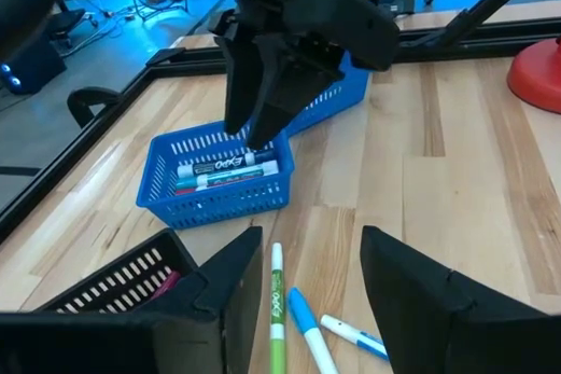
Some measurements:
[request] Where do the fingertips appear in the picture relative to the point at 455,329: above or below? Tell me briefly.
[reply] The fingertips appear above the point at 455,329 in the picture.
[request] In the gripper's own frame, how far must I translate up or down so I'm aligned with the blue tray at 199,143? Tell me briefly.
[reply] Move the gripper 4.1 cm down.
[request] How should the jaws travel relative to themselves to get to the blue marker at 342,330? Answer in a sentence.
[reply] Move the gripper 3.4 cm right, 13.4 cm down and 10.8 cm forward.
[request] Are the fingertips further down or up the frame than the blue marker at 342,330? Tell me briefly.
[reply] In the frame, the fingertips appear further up.
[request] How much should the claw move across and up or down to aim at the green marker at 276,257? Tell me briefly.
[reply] Slide 1.6 cm left and 11.3 cm down.
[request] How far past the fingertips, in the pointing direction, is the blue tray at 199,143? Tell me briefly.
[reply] Looks like 30.4 cm.
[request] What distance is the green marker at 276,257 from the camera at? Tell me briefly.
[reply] It's 31.2 cm away.
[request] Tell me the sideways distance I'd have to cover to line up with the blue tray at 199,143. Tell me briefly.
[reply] For the blue tray at 199,143: 10.8 cm left.
